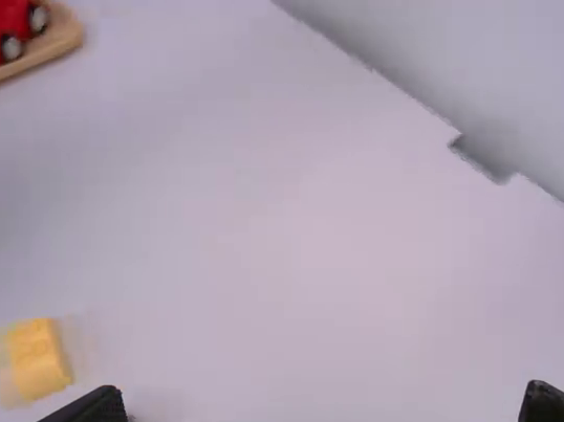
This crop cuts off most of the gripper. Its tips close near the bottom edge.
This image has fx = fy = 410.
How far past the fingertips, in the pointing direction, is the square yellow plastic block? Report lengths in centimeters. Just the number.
12.5

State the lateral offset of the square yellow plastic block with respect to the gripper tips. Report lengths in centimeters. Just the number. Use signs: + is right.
-17.7

